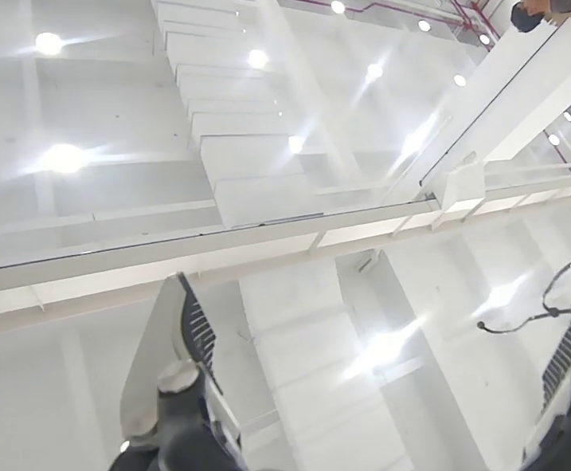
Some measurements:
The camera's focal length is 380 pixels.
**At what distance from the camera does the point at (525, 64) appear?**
approx. 5331 millimetres

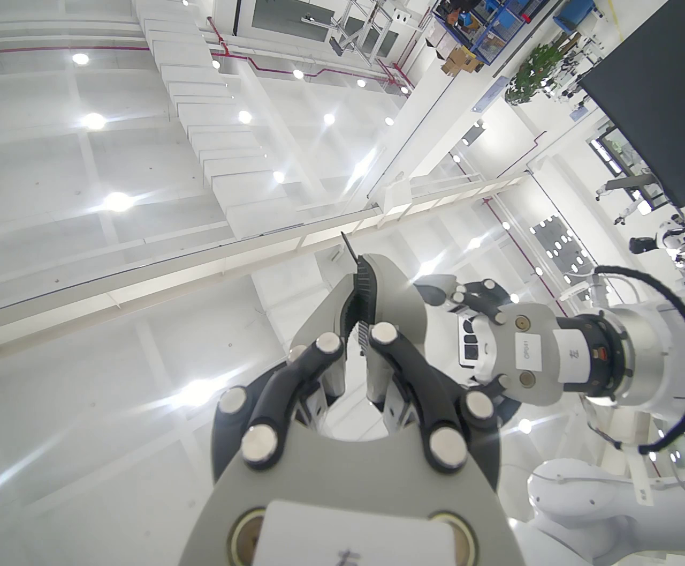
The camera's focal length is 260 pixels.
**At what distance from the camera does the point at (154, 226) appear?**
approx. 4685 millimetres

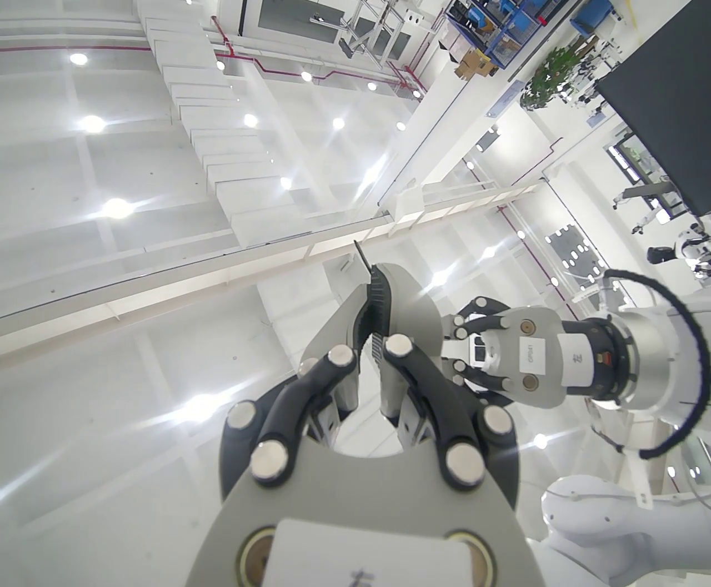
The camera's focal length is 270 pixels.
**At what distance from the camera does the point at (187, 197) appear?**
approx. 5159 millimetres

